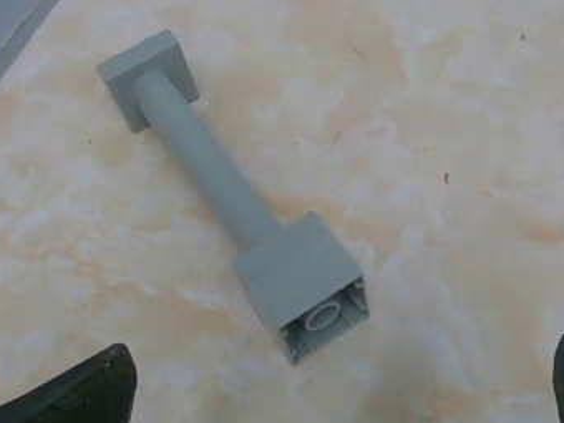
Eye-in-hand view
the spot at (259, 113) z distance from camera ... 0.30 m
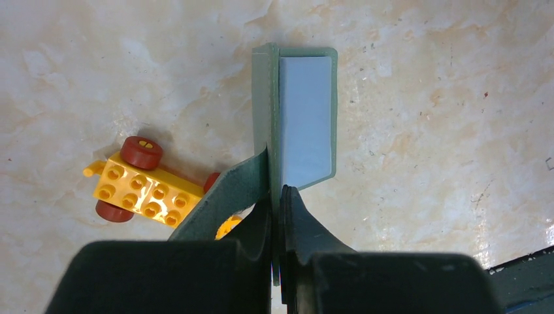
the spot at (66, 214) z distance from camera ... 0.22 m
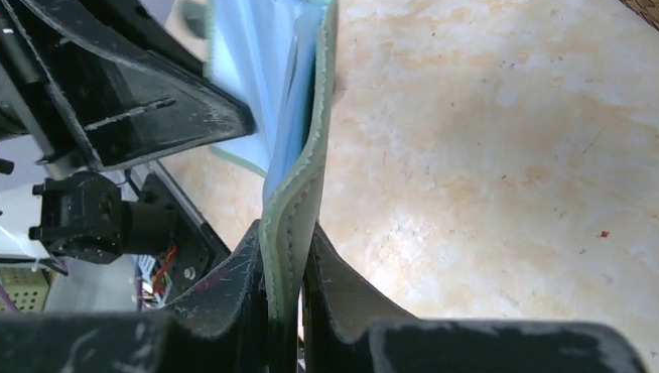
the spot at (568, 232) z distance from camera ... 0.26 m
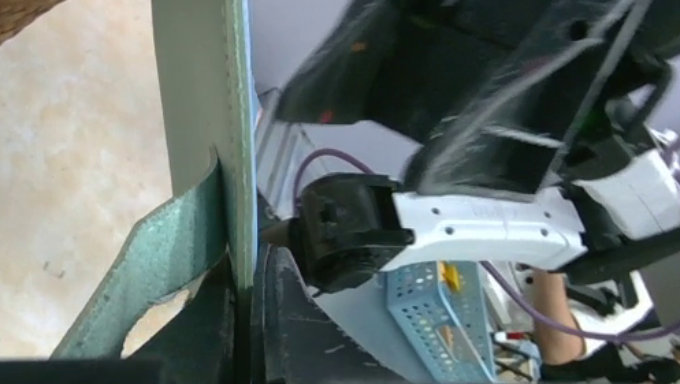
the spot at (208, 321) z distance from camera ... 0.09 m
